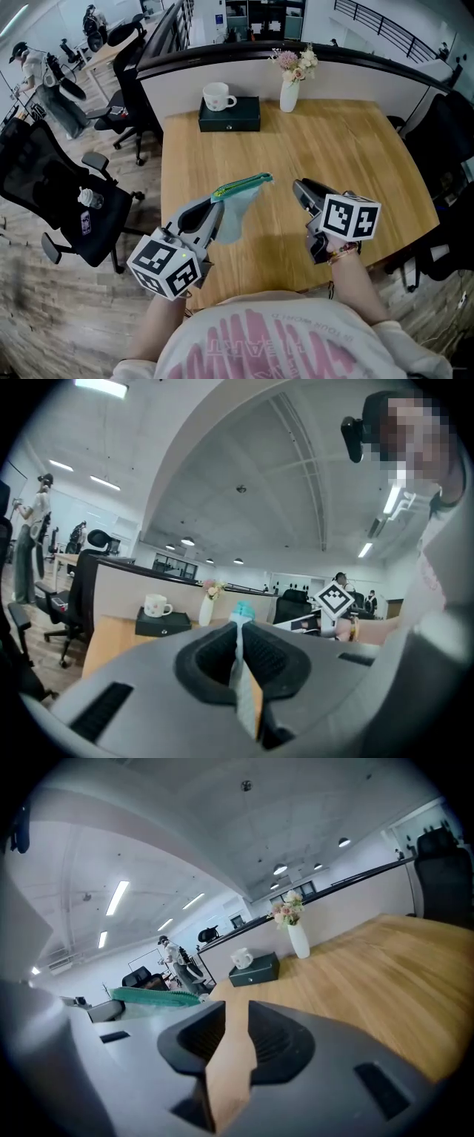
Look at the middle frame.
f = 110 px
**Which one is deeper in the image, the surface at column 272, row 569 or the surface at column 231, row 462?**
The surface at column 272, row 569.

**How far away does the surface at column 281, row 564 sit from the point where this was shot?**
17.0 feet.

**How far does the camera sit from the surface at column 184, row 490?**
9.3 feet.

